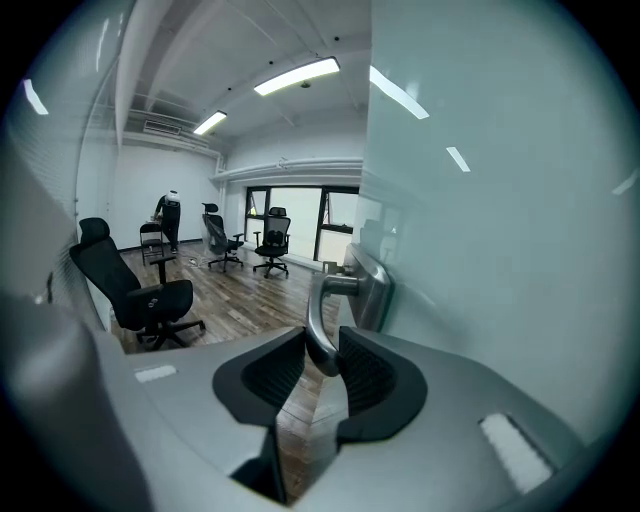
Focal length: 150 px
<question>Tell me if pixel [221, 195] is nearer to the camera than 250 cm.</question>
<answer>No</answer>
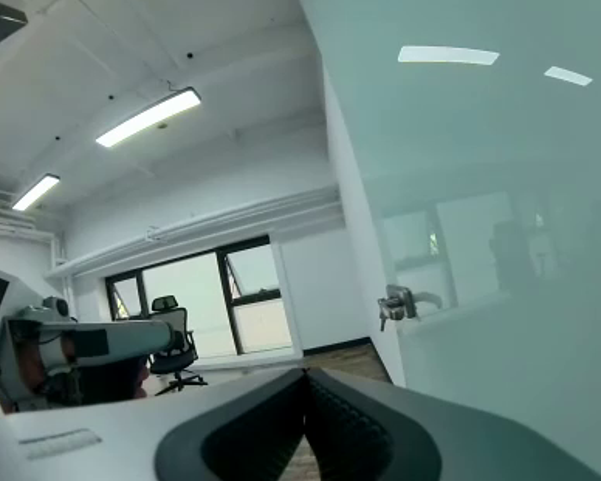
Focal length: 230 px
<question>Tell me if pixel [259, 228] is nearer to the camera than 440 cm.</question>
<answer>Yes</answer>
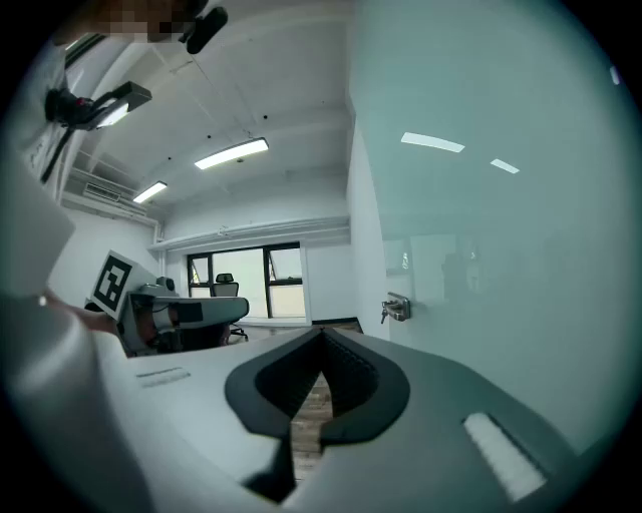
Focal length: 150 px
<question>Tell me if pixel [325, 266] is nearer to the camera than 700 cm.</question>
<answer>Yes</answer>
